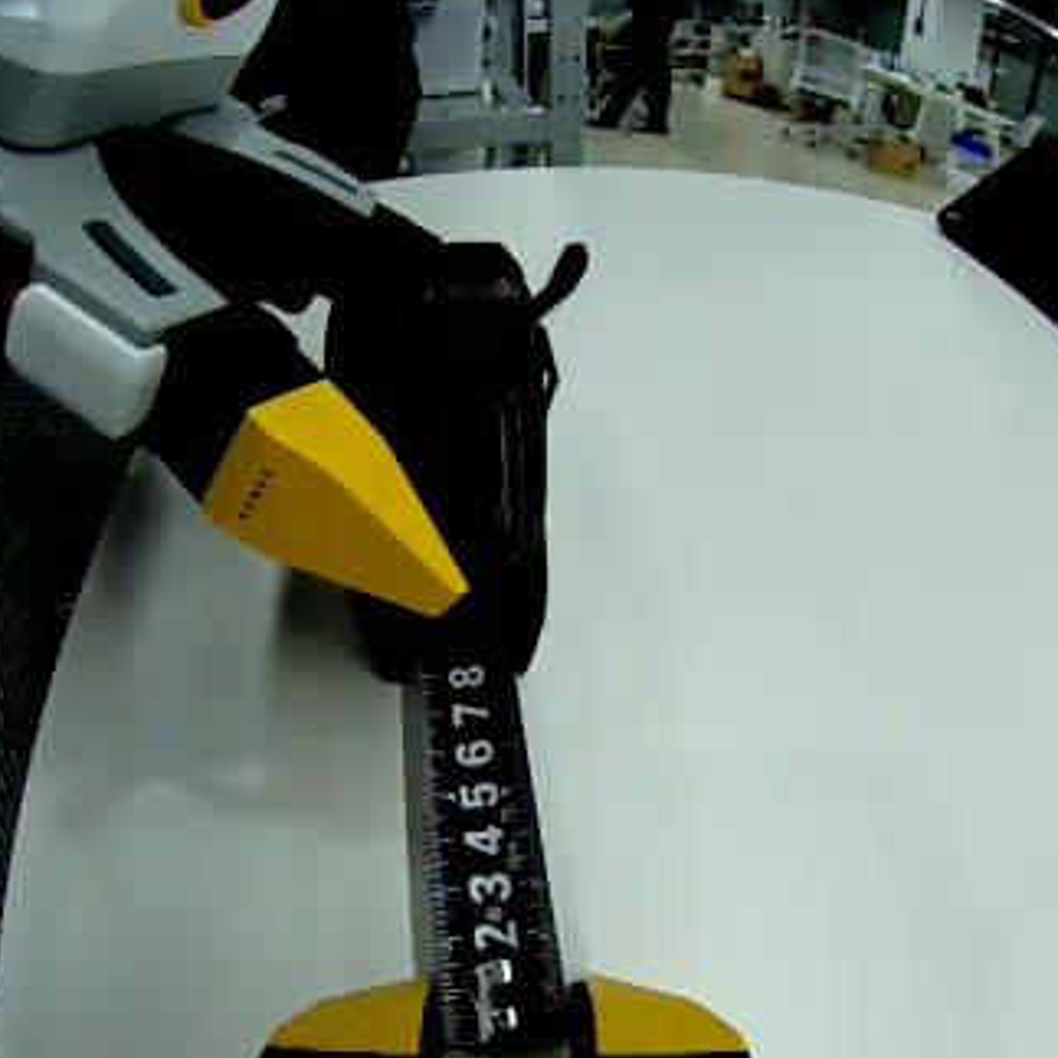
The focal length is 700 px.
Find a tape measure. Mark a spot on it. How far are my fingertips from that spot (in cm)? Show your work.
Where the fingertips would meet: pixel (527, 951), depth ≈ 12.5 cm
Tape measure: pixel (470, 758), depth ≈ 13.8 cm
Ahead = object depth - fingertip depth = 13.8 - 12.5 = 1.3 cm
Right of the fingertips ≈ -1.1 cm
Down from the fingertips ≈ -3.7 cm
Total distance = √(ahead² + right² + down²) = √(1.3² + (-1.1)² + (-3.7)²) = 4.1 cm
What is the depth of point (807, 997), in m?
0.116
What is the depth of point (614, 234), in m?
0.330
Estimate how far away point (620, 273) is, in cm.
27.7
